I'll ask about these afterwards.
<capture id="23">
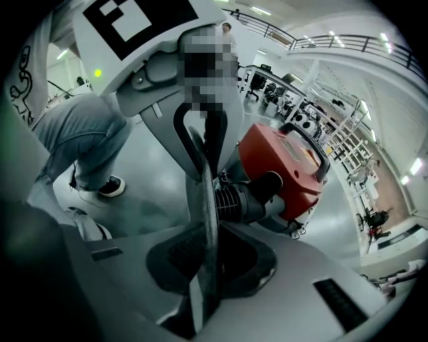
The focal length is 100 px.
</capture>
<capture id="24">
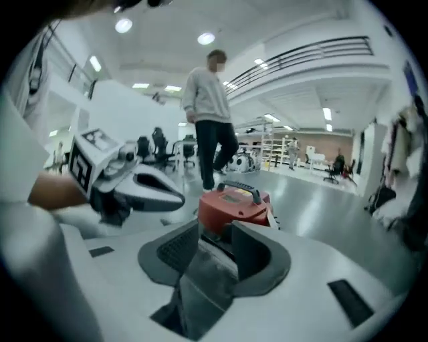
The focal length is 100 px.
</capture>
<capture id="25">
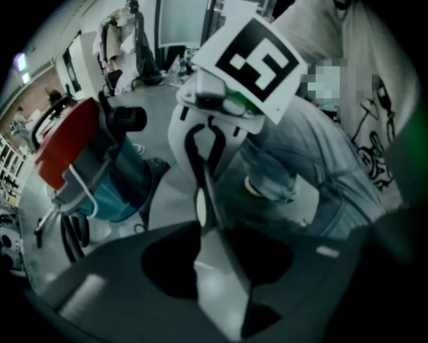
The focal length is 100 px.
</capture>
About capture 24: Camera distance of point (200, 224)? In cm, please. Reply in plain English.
It's roughly 24.9 centimeters from the lens.

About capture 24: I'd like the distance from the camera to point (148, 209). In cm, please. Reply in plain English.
12.3 centimeters, roughly.

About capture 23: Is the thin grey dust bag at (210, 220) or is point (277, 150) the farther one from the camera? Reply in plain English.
Point (277, 150) is deeper.

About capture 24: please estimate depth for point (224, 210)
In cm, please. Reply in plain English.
The camera is 21.5 centimeters from point (224, 210).

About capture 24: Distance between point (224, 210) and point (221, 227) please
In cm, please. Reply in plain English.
Roughly 3.9 centimeters.

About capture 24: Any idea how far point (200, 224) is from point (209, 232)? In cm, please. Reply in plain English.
It's about 3.5 centimeters.

